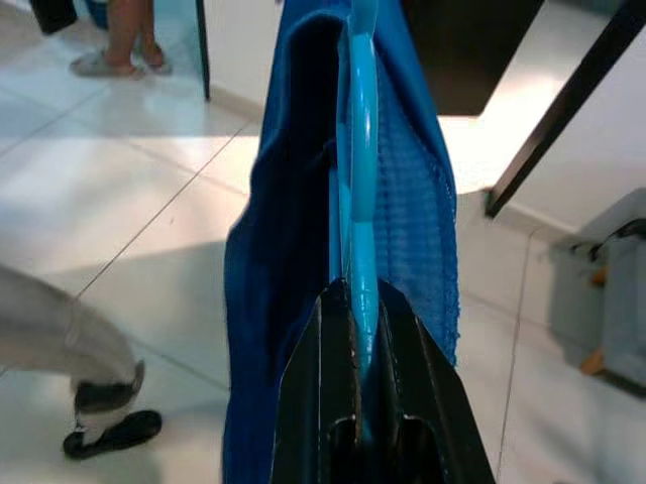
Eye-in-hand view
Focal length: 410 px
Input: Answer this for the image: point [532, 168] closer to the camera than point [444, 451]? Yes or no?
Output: no
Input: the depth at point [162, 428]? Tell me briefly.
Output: Point [162, 428] sits about 0.840 metres away.
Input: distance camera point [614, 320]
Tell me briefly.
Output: It's about 0.922 metres away.
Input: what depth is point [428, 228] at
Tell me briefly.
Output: It's 0.142 metres away.
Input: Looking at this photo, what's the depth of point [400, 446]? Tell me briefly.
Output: Around 0.066 metres.
